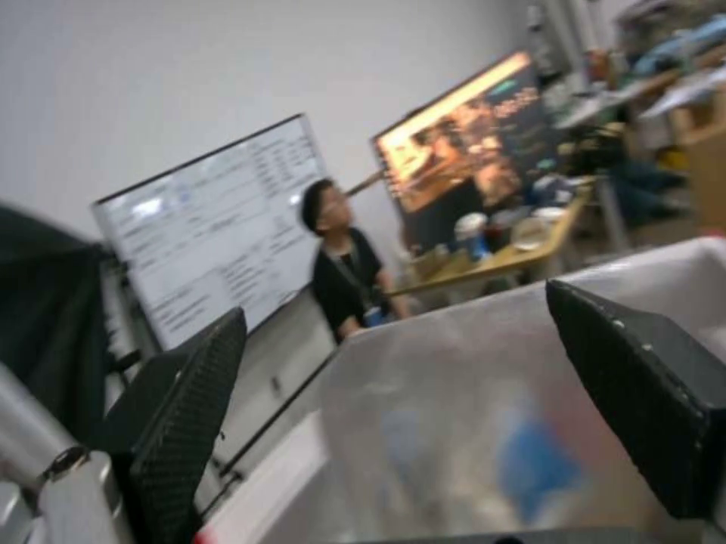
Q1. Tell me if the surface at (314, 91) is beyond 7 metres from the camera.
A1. no

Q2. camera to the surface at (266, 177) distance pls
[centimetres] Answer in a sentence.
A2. The surface at (266, 177) appears at a camera distance of 253.9 centimetres.

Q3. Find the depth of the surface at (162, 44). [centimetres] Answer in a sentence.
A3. The distance between the lens and the surface at (162, 44) is 235.4 centimetres.

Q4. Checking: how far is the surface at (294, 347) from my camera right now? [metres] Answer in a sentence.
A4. From the lens, the surface at (294, 347) is about 2.761 metres away.

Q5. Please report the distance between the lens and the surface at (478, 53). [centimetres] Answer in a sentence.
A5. Measured from the camera, the surface at (478, 53) is 453.0 centimetres away.

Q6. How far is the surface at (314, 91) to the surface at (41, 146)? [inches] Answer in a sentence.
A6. Measured point to point, the surface at (314, 91) and the surface at (41, 146) are 72.0 inches apart.

